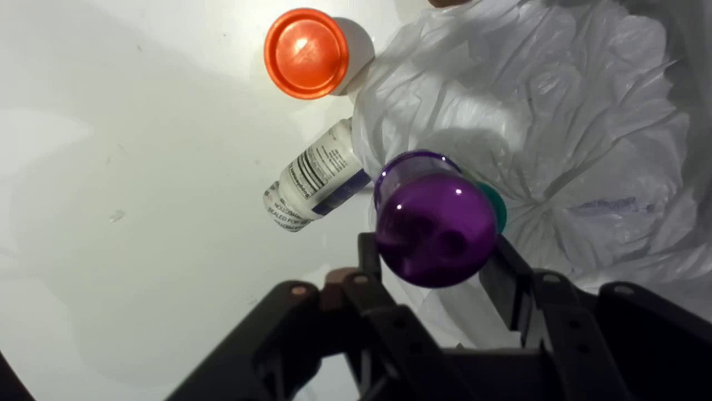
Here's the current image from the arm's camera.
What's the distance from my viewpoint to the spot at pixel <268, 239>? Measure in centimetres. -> 35.4
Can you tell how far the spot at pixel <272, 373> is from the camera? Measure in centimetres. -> 9.5
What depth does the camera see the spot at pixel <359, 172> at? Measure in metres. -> 0.276
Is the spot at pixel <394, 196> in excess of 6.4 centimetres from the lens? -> yes
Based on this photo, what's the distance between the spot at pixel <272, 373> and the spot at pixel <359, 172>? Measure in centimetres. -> 19.2
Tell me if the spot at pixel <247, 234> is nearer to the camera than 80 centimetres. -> yes
